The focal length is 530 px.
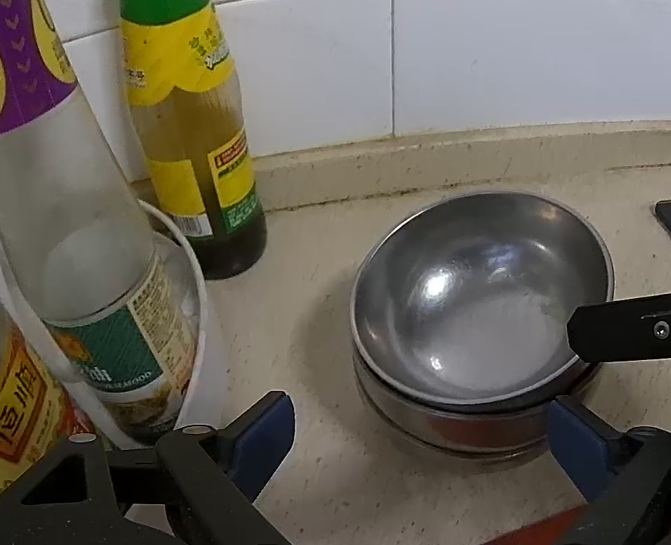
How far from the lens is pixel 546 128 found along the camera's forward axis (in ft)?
1.270

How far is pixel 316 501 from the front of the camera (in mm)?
231

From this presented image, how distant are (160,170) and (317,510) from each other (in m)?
0.203

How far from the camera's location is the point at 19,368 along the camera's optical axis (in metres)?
0.137

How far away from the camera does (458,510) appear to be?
0.720 ft

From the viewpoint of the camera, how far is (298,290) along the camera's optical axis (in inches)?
13.27

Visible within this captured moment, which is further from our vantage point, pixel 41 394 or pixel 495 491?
pixel 495 491

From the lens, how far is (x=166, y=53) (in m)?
0.244

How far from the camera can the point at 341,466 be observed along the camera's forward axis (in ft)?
0.802

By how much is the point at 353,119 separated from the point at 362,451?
23.5 cm

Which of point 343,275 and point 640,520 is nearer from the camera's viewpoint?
point 640,520

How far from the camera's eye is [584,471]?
0.342ft

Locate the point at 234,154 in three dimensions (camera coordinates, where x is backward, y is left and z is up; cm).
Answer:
(-30.3, 6.1, 7.0)

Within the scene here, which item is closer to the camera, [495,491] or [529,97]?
[495,491]

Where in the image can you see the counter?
(636, 415)

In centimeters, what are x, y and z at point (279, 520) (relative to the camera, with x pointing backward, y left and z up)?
(-22.7, 3.0, -11.6)

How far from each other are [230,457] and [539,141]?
0.362 meters

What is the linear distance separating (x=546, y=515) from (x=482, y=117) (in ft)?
0.958
